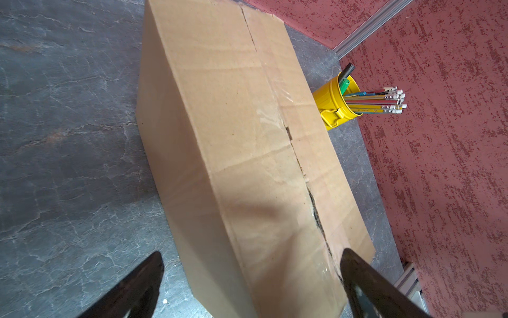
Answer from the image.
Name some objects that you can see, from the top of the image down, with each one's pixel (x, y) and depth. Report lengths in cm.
black marker: [347, 71]; 35.2 cm
green marker: [345, 83]; 33.7 cm
yellow metal bucket: [334, 111]; 35.1 cm
brown cardboard box: [261, 208]; 10.8 cm

